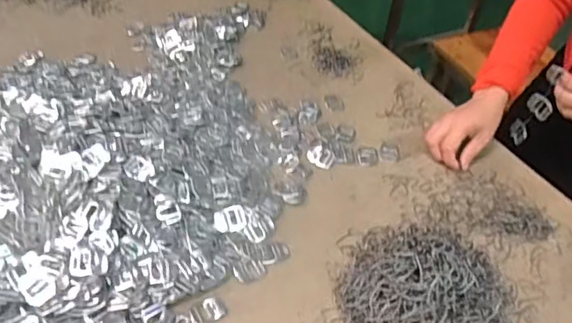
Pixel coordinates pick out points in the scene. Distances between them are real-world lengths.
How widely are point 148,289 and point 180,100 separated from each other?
0.344m

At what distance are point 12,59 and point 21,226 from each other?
0.489m

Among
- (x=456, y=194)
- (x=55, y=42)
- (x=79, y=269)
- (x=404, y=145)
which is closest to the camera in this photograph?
(x=79, y=269)

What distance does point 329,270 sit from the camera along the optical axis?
0.642 metres

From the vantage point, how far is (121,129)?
0.717 m

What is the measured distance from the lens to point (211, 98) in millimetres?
851

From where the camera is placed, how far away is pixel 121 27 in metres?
1.014

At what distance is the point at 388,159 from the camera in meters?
0.802

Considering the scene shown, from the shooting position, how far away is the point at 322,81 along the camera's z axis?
3.061ft

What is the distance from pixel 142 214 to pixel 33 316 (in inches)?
6.37

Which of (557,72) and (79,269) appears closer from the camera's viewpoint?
(79,269)

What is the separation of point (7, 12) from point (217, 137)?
1.938 feet

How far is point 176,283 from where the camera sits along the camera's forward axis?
58.7 cm

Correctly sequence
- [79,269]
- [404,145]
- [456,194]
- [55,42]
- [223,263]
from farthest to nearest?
[55,42] > [404,145] > [456,194] > [223,263] > [79,269]

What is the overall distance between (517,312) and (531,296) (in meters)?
0.034

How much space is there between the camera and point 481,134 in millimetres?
794

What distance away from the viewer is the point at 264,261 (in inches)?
25.47

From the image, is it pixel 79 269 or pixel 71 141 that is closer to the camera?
pixel 79 269

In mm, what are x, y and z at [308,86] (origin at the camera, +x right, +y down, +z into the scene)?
(38, -129, 917)

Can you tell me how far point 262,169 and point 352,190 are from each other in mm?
130

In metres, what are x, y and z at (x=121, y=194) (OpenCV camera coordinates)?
(-0.199, 0.040, 0.632)

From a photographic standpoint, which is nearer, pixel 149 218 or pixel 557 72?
pixel 149 218

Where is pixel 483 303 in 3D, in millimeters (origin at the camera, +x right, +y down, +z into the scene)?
(213, 154, 576)
